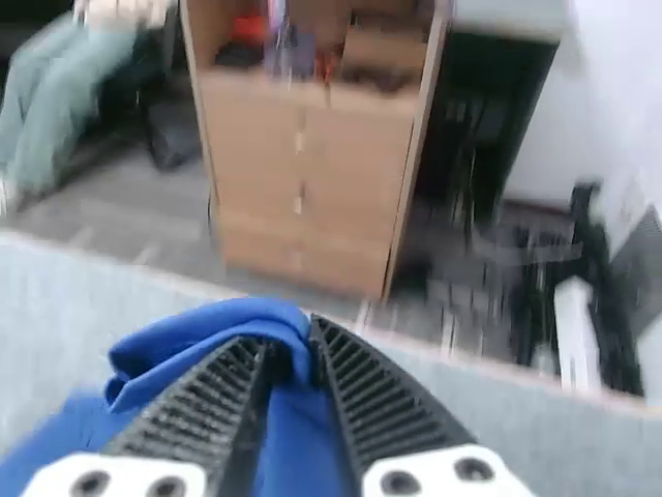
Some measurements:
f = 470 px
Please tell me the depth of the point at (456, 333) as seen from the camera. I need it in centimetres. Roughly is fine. 131 cm from the camera.
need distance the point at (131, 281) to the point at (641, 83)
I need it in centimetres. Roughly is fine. Roughly 144 cm in a straight line.
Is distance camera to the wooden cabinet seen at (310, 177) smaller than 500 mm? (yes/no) No
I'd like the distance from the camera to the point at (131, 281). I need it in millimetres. The point at (131, 281) sits about 422 mm away.
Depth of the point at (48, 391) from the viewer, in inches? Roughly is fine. I'd say 14 in.
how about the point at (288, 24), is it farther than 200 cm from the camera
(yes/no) No
